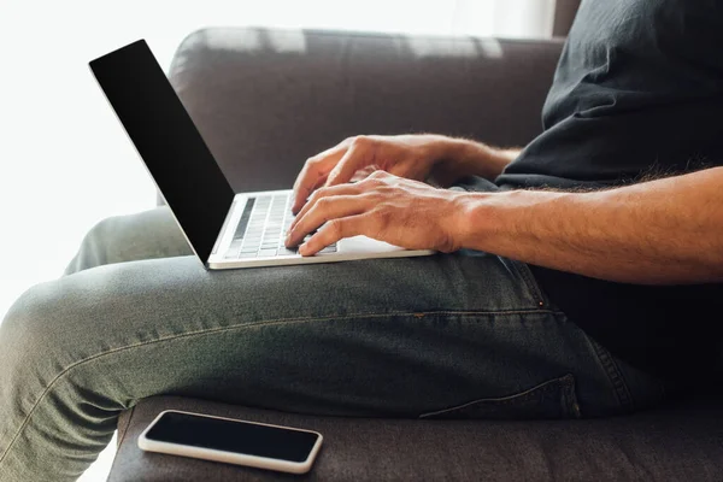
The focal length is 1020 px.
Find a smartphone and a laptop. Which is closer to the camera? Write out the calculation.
Smartphone: at (233, 441), depth: about 82.2 cm
Laptop: at (204, 180), depth: about 104.9 cm
Depths: 82.2 < 104.9
Closer to the camera: smartphone
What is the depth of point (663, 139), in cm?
94.8
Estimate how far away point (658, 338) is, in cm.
89.6
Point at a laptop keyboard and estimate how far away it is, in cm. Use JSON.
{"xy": [265, 229], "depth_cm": 102.7}
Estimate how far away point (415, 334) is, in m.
0.909
